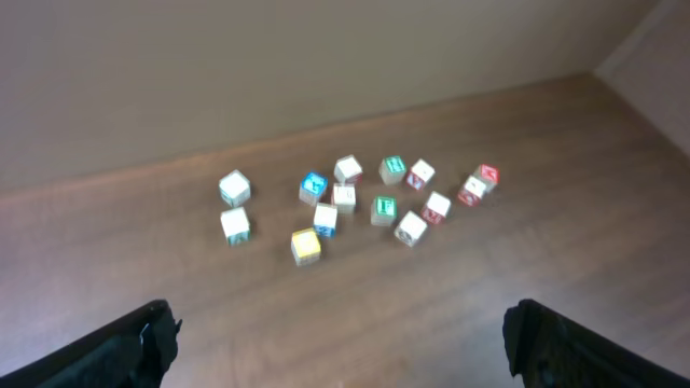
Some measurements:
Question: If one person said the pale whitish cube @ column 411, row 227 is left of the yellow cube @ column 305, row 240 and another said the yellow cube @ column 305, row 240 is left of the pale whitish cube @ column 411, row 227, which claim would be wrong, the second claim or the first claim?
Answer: the first claim

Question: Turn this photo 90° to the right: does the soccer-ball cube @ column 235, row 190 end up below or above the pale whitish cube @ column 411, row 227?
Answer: above

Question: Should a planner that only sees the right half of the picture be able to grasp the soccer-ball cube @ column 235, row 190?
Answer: no

